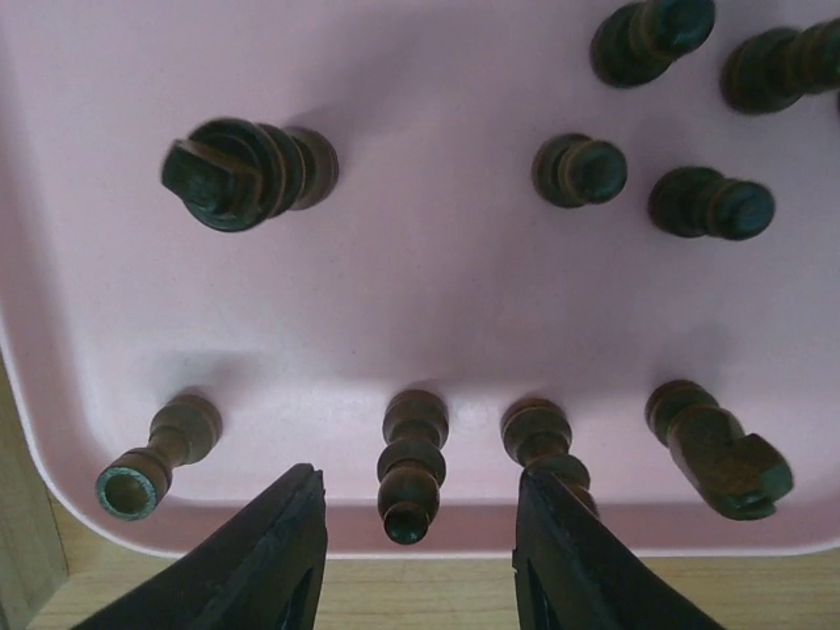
Centering the claw on the pink tray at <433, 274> means moving it 0.1 centimetres to the right and 2.7 centimetres up.
The TCP must translate sideways to align with the dark pawn at <692, 204>, by 5.3 centimetres to the right.
From the hand camera's perspective, the dark pawn at <692, 204> is offset from the gripper centerline by 4.7 centimetres up.
Counting only the direction the gripper points, the dark pawn at <692, 204> is ahead of the jaw tips by 3.1 centimetres.
